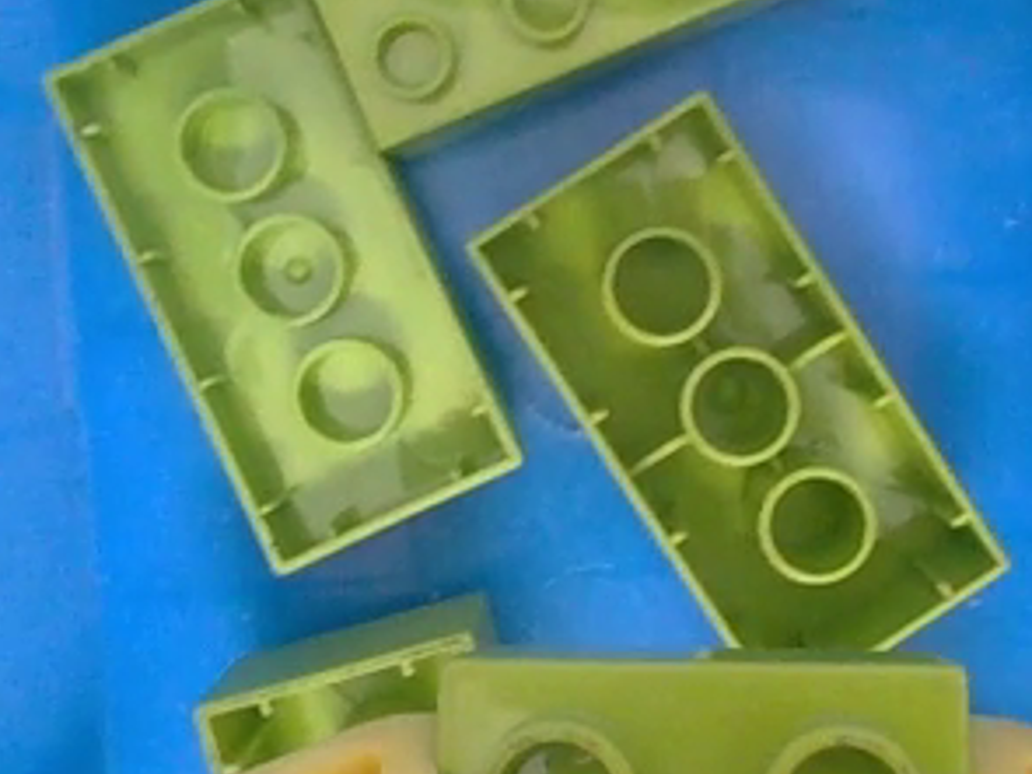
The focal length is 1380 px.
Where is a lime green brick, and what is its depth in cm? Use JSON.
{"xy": [278, 705], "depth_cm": 15.3}
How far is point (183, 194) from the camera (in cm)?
15.8
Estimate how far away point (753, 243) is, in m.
0.158
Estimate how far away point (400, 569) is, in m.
0.172
